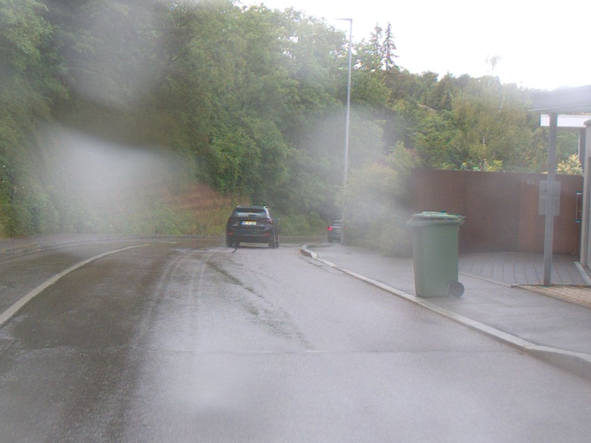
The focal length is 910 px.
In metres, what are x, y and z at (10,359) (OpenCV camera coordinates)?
(-2.35, 1.09, 7.38)

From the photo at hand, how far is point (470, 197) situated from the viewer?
21.9 meters

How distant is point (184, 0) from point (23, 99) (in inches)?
966

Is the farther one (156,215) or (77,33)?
(156,215)

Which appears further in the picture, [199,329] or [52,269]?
[52,269]

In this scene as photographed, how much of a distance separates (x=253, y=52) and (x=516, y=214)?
48483 mm

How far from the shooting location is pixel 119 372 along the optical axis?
7.06m

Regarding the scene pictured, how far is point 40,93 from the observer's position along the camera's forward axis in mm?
35160

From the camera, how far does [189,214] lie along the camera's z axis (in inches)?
2115

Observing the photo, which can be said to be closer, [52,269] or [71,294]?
[71,294]

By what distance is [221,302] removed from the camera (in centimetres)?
1136

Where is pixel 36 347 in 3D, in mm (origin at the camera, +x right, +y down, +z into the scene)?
(-2284, 1061, 7930)

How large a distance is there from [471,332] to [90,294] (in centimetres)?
507

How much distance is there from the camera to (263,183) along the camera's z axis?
2737 inches

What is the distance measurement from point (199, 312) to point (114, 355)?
2.79 m

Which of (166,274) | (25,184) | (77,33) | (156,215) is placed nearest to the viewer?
(166,274)

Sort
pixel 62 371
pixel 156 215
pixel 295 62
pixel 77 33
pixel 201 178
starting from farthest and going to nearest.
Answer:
pixel 295 62, pixel 201 178, pixel 156 215, pixel 77 33, pixel 62 371

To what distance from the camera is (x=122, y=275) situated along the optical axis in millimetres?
15057

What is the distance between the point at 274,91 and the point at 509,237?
166 ft

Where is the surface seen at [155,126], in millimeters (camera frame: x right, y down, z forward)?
(-8170, -5275, 52478)

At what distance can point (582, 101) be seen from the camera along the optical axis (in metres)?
11.9

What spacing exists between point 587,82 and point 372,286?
440cm

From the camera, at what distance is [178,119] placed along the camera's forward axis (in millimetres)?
56263
